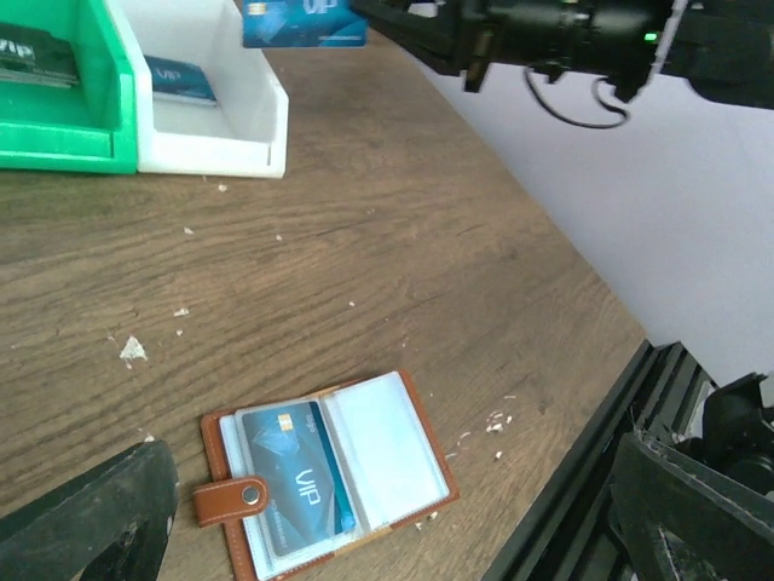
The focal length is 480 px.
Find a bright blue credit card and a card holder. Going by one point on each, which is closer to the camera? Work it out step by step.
Bright blue credit card: pixel (310, 511), depth ≈ 28.5 cm
Card holder: pixel (385, 453), depth ≈ 32.5 cm
Depths: 28.5 < 32.5
Answer: bright blue credit card
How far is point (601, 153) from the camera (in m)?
0.704
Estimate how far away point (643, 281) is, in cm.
71.6
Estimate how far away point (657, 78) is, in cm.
63.6
